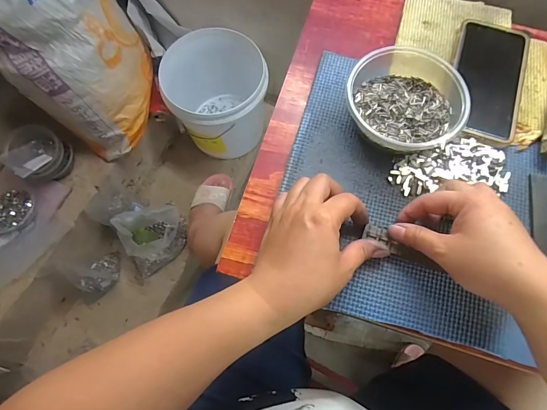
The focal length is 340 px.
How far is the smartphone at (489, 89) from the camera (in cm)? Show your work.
Opposite edges: (497, 25), (477, 137)
Real size parallel to the image plane ≈ 12.5 cm
Size in the image = √((497 - 477)² + (137 - 25)²) = 114 px
Distance from the camera = focal length · real size / size in the image = 340 · 12.5 / 114 = 37.3 cm
